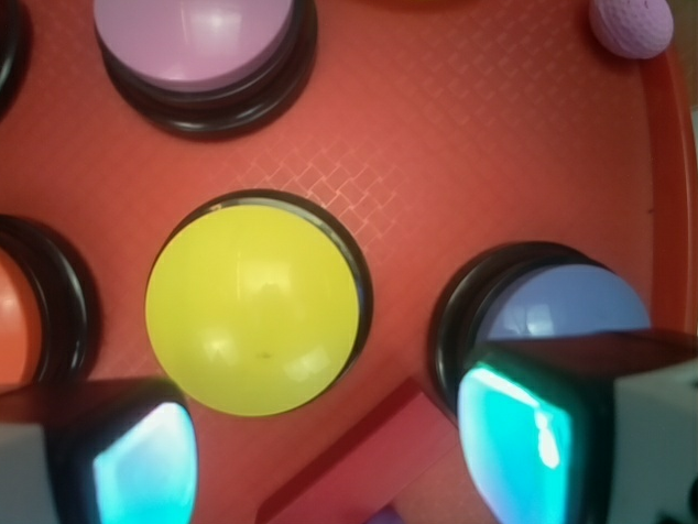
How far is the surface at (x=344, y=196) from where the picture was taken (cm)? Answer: Around 15.2 centimetres.
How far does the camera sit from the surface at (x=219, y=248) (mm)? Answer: Around 114 millimetres.
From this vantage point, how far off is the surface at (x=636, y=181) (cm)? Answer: Around 16.6 centimetres.
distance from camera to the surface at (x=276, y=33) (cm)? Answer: Around 12.0 centimetres.
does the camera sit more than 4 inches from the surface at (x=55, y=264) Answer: Yes.
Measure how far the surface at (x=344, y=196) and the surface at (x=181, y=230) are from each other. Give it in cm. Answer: Around 6.5 centimetres.
